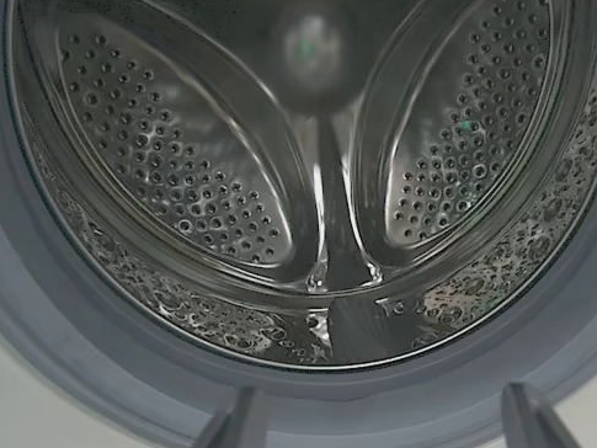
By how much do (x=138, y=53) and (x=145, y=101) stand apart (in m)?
0.040

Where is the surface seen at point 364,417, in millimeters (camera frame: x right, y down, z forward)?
(33, 97, 290)

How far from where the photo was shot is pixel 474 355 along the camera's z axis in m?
0.301

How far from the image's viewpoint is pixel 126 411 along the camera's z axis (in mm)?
272

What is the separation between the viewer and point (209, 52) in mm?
576

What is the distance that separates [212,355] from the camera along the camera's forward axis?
0.996ft

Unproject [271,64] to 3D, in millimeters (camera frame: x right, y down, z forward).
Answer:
(-22, -138, 579)

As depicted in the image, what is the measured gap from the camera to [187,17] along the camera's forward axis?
0.566 metres

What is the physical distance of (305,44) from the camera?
0.572 metres

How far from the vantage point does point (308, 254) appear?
62.4cm

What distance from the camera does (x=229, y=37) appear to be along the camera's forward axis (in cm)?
57.1

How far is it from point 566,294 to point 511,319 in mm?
31

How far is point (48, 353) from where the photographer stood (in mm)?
262

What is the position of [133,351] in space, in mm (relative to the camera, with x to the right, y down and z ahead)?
(-75, 59, 281)
